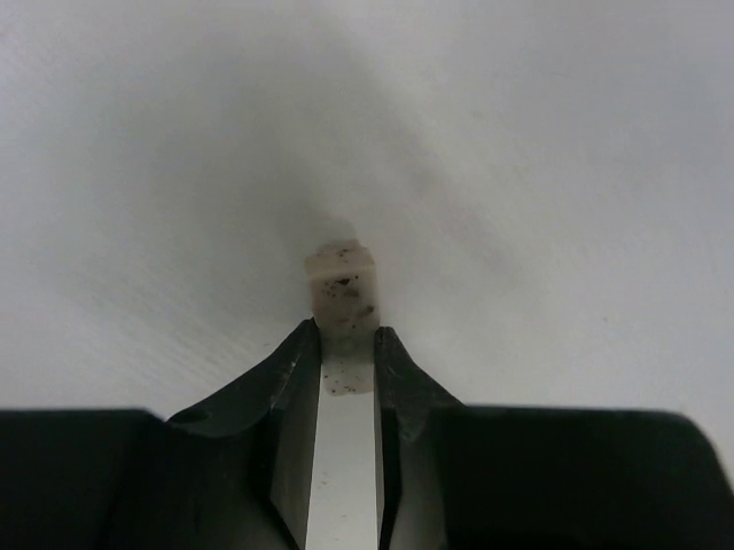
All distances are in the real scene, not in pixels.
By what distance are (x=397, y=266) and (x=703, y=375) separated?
186 millimetres

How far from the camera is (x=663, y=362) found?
0.212 meters

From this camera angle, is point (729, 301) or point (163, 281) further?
point (729, 301)

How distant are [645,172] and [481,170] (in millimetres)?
59

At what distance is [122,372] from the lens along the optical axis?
0.155m

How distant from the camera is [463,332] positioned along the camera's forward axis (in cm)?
17.4

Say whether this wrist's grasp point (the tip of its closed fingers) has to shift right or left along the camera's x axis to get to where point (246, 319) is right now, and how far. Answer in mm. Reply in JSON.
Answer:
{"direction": "left", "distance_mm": 33}

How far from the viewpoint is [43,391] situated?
0.153m

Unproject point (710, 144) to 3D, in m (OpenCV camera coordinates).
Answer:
(0.115, -0.045, 0.146)

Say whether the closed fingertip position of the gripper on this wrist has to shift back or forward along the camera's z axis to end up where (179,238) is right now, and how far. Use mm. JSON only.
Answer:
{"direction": "back", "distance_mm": 19}

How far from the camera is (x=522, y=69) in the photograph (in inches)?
4.76

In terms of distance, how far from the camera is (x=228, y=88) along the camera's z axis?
11.0 cm

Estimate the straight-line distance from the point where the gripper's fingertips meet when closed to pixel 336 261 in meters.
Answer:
0.028

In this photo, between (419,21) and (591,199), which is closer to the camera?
(419,21)

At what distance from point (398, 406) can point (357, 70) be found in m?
0.083

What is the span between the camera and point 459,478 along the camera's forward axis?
0.031 meters

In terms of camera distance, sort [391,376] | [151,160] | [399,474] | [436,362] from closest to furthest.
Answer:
1. [399,474]
2. [391,376]
3. [151,160]
4. [436,362]

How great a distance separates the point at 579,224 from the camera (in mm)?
155

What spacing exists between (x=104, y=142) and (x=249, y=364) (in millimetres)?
87

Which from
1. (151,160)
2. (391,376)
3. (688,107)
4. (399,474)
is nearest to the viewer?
(399,474)

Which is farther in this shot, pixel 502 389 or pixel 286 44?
pixel 502 389

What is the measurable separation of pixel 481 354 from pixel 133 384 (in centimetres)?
13.3

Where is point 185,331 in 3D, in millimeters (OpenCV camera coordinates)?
(-59, 17, 150)

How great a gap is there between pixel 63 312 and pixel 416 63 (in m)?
0.127

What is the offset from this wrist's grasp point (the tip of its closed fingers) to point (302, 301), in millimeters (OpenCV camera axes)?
(-15, -10, 1)

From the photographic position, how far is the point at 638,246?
16.6 centimetres

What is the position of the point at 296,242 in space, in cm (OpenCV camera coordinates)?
(-2.0, -1.2, 13.8)
